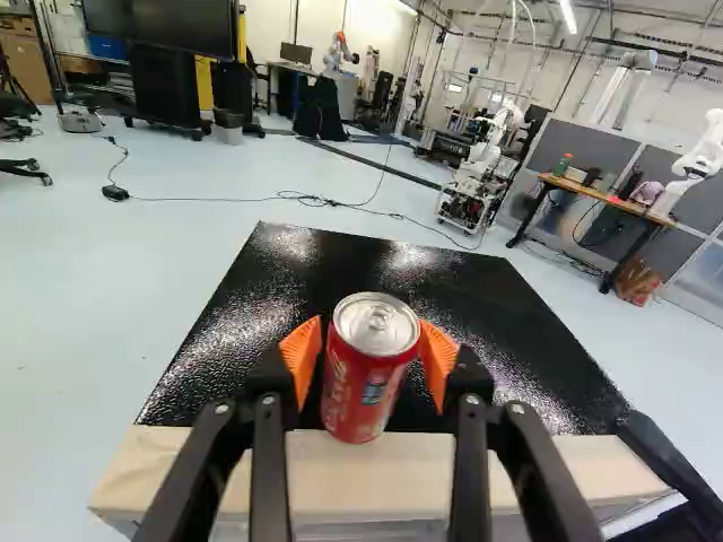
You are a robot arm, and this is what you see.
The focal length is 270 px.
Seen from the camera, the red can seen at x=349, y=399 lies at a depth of one hundred seventy-nine millimetres.
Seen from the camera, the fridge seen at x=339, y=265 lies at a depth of four hundred twenty-two millimetres.
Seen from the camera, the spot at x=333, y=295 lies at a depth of three hundred sixty-six millimetres.
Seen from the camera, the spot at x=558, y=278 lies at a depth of two thousand four hundred seventy-nine millimetres.
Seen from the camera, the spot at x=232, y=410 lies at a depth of one hundred twenty millimetres.
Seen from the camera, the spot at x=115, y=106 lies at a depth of three thousand seven hundred ten millimetres.
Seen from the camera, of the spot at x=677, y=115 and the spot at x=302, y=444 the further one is the spot at x=677, y=115.
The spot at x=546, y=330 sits three hundred eighty-two millimetres from the camera.
